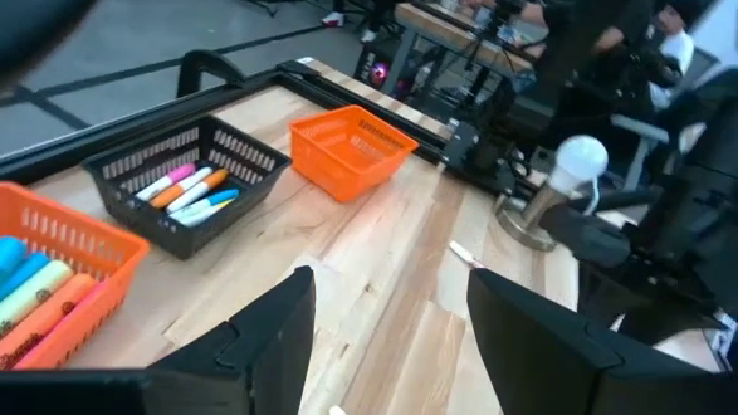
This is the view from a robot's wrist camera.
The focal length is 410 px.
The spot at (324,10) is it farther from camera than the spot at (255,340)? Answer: Yep
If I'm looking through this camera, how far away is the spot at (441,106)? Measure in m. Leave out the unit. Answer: 2.904
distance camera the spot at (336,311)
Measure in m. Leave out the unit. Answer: 0.358
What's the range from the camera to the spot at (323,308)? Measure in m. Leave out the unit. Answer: 0.354
